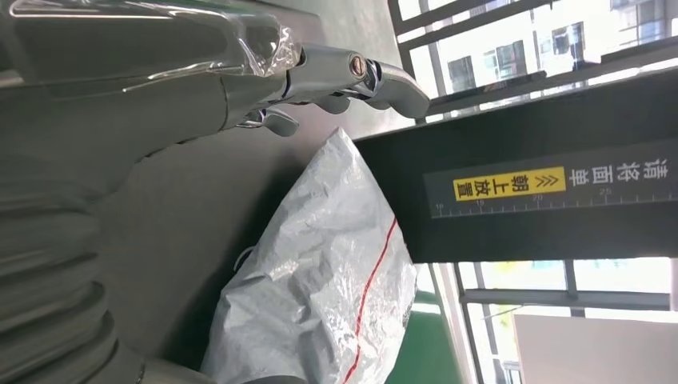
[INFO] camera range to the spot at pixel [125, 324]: 158 millimetres
